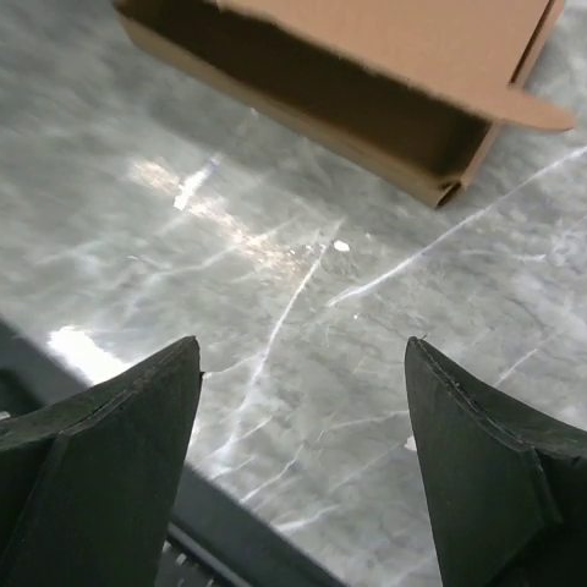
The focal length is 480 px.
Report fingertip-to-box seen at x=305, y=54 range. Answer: It measures 199 millimeters.
